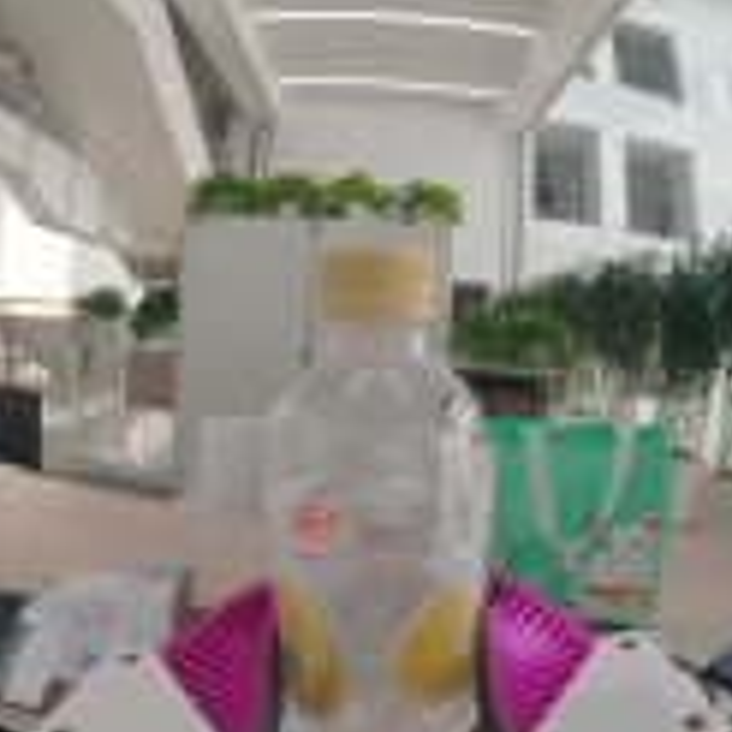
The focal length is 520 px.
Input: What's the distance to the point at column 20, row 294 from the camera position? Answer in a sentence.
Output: From the lens, the point at column 20, row 294 is about 375 cm away.
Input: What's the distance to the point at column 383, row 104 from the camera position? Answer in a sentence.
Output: From the lens, the point at column 383, row 104 is about 802 cm away.
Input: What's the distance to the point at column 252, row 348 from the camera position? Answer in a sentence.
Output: From the lens, the point at column 252, row 348 is about 296 cm away.
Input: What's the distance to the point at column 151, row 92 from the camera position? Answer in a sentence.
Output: From the lens, the point at column 151, row 92 is about 551 cm away.
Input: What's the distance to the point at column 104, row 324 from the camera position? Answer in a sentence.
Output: From the lens, the point at column 104, row 324 is about 308 cm away.
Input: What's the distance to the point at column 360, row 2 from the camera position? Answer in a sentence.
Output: From the lens, the point at column 360, row 2 is about 589 cm away.
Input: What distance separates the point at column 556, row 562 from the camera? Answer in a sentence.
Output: The range from the camera to the point at column 556, row 562 is 52 cm.
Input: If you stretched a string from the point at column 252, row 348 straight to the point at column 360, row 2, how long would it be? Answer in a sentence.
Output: The point at column 252, row 348 and the point at column 360, row 2 sit about 573 cm from each other.
